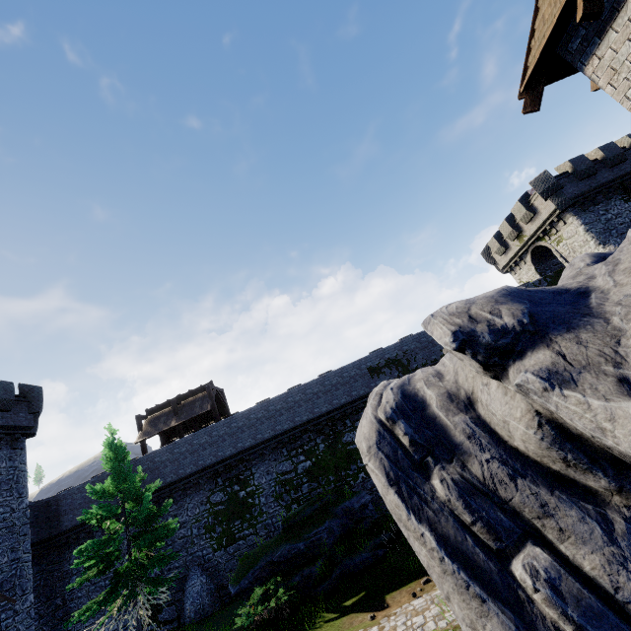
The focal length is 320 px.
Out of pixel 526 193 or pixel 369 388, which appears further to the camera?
pixel 526 193

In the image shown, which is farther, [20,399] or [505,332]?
[20,399]

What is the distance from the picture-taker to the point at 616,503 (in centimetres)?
277

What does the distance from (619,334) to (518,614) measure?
2582 mm

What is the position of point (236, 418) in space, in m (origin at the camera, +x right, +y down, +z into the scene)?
(-5.87, 7.62, 23.34)

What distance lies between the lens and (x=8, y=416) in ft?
64.4

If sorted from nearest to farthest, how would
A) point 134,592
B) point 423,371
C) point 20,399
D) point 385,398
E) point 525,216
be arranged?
point 385,398 < point 423,371 < point 134,592 < point 20,399 < point 525,216

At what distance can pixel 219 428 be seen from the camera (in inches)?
915

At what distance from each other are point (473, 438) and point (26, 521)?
26335 millimetres

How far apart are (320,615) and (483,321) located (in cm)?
1482

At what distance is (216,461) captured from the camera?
22.4 m

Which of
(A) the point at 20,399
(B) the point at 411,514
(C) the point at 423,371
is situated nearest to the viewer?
(B) the point at 411,514

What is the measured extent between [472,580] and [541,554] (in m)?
0.69

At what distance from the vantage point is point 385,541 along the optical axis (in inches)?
583

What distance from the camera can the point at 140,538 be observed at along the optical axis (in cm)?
1397

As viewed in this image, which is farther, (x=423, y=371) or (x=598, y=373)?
(x=423, y=371)

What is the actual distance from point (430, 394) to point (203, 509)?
23.3 m

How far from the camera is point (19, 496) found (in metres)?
18.8

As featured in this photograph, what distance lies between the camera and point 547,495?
3.03m

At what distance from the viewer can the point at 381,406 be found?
4711 mm

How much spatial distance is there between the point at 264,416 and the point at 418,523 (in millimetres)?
20823

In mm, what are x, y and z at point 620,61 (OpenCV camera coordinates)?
(5168, -4300, 5344)

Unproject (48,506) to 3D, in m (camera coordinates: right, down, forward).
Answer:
(-18.98, 13.58, 22.45)
